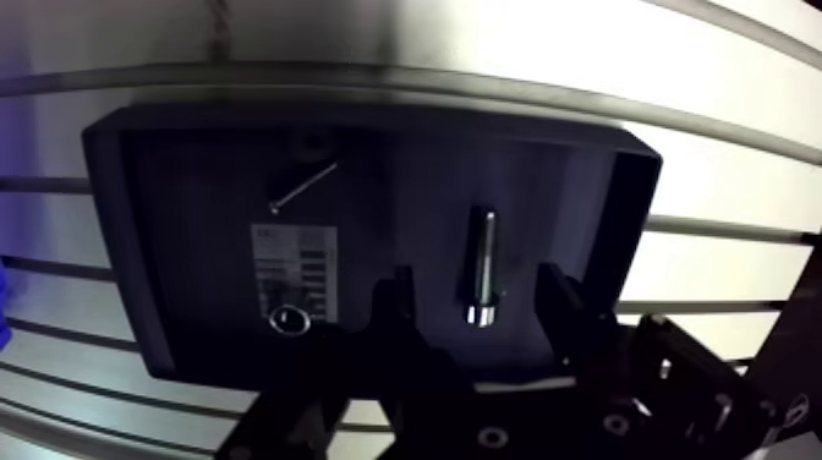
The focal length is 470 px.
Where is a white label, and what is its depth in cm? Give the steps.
Position in the image: (295, 263)
Opposite edges: (255, 273), (336, 272)
Apparent size = sqrt((336 - 255)^2 + (273 - 272)^2) = 81 px
True size: about 3.6 cm
Distance = focal length * true size / apparent size = 470 * 3.6 / 81 = 20.9 cm
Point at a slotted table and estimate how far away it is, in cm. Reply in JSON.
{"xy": [710, 148], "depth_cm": 17.6}
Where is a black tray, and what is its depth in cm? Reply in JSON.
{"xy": [115, 245], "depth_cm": 16.2}
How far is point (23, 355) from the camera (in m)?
0.242
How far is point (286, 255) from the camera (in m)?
0.194
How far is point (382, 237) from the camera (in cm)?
19.0
